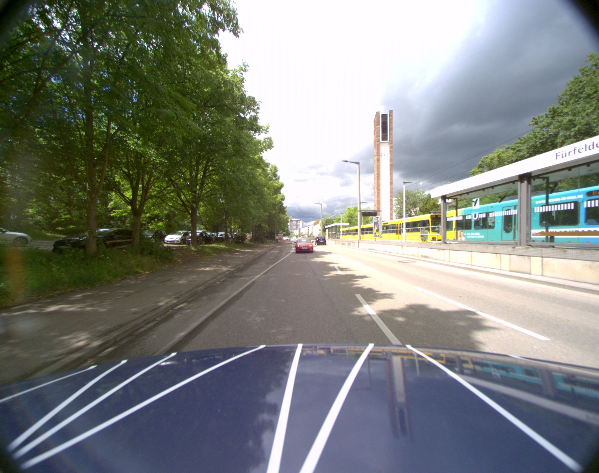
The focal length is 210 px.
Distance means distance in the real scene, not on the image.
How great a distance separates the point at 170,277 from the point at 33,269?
3546 mm

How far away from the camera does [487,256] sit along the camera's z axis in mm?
7875

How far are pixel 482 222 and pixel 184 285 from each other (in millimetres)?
11328

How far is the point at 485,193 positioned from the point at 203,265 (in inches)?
555

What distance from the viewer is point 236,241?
1012 inches

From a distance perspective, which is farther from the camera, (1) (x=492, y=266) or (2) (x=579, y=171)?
(1) (x=492, y=266)

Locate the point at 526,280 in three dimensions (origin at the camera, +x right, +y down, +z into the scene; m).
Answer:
(6.82, 1.26, 6.36)

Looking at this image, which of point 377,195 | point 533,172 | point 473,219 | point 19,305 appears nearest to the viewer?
point 19,305

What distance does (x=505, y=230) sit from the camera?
42.0 ft

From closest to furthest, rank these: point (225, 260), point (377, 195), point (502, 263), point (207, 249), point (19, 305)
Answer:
point (19, 305) → point (502, 263) → point (225, 260) → point (207, 249) → point (377, 195)

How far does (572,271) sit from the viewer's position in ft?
18.1

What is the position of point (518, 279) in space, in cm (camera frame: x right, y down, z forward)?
(677, 128, 655)

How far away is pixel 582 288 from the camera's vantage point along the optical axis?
5307 mm

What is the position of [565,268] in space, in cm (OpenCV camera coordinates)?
(709, 80, 564)

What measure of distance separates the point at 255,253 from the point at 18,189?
46.7 feet

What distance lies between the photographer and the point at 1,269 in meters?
5.57

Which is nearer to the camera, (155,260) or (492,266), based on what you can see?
(492,266)

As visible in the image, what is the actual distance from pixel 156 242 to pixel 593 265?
609 inches

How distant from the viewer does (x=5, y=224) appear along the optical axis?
580 cm

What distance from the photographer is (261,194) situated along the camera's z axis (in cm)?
1575

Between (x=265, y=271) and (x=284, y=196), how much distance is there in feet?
62.1

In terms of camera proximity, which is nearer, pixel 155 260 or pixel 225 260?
pixel 155 260

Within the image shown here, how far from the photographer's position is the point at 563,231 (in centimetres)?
996
